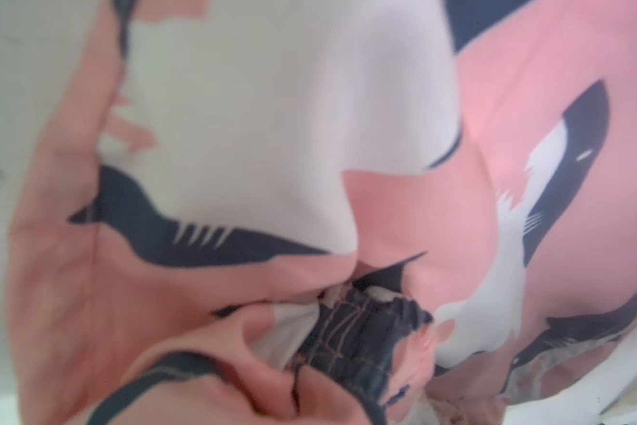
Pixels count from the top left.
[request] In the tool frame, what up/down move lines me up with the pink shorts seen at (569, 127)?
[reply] up 0.064 m
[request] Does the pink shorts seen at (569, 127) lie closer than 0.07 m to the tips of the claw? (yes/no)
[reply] no
